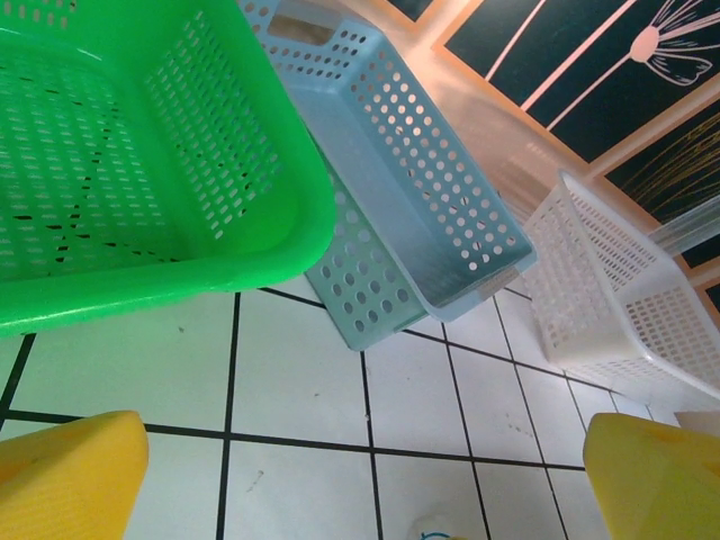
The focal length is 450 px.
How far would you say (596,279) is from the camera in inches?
17.48

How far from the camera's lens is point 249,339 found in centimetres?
27.6

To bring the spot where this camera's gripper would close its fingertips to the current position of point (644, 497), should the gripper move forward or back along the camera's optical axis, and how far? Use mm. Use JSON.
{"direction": "back", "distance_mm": 17}

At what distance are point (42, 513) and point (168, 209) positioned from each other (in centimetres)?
24.1

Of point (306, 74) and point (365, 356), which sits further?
point (306, 74)

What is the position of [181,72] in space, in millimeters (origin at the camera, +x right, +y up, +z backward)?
(-115, 131, -289)

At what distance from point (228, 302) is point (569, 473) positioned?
0.354 metres

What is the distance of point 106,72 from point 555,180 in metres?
0.596

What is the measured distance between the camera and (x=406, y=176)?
1.572 ft

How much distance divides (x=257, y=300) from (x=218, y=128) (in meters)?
0.111

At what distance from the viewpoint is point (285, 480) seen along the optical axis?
0.801ft

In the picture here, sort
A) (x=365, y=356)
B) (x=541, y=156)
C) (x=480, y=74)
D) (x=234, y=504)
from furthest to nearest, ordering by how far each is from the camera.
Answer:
(x=541, y=156) > (x=480, y=74) > (x=365, y=356) > (x=234, y=504)

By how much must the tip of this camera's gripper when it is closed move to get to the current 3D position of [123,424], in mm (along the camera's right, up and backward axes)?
(-47, 5, 8)

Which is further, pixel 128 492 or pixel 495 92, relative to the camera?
pixel 495 92

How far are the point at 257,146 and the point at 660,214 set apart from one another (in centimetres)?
76.2

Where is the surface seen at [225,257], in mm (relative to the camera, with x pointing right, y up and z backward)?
(-52, 6, -176)

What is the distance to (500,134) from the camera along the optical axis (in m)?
0.589

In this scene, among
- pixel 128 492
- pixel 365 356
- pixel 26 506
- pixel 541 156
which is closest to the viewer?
pixel 26 506

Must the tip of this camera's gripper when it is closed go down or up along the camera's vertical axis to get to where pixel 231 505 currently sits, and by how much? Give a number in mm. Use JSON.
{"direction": "down", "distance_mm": 82}

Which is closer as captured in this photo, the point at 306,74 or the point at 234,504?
the point at 234,504

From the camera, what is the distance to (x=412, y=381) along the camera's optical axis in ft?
1.139

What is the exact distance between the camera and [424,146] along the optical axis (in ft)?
1.515

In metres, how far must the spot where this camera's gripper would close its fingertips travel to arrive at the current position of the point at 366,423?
0.216

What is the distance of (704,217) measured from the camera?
74.2 cm

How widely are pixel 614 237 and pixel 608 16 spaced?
30.3cm

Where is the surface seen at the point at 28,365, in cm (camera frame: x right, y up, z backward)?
(-14.8, -4.2, -19.8)

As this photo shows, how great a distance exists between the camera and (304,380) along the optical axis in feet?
0.938
